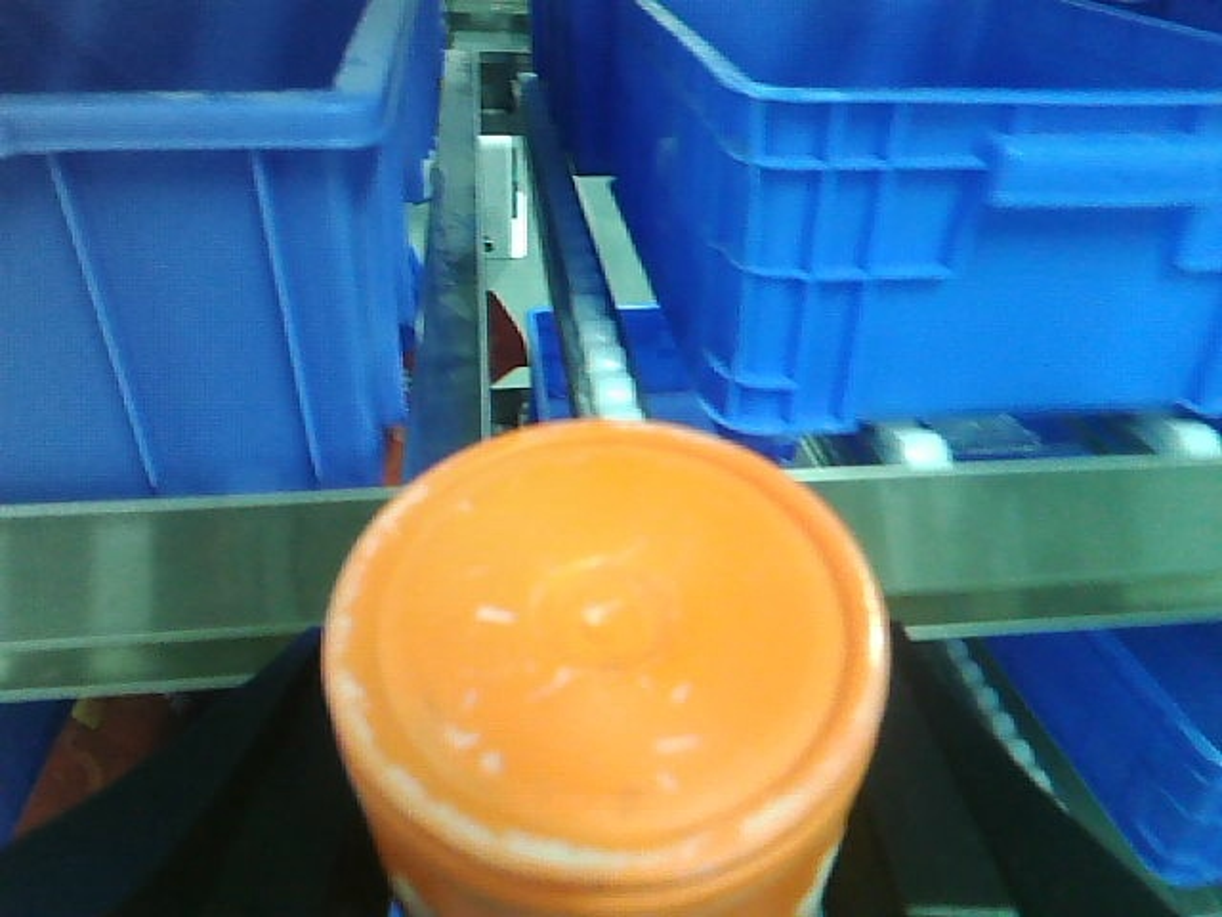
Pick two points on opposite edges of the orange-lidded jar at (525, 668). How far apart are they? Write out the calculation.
Actual span ≈ 4.9 cm
Endpoints: (323, 668), (888, 668)
Span in the image = 888 - 323 = 565 px
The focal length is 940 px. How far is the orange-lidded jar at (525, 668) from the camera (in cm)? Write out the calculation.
Distance = focal length · actual span / span in the image = 940 · 4.9 / 565 = 8.2 cm
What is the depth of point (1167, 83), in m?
0.557
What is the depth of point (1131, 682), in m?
0.818
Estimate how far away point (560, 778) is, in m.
0.075
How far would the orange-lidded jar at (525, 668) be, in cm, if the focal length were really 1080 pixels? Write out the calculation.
Distance = focal length · actual span / span in the image = 1080 · 4.9 / 565 = 9.4 cm
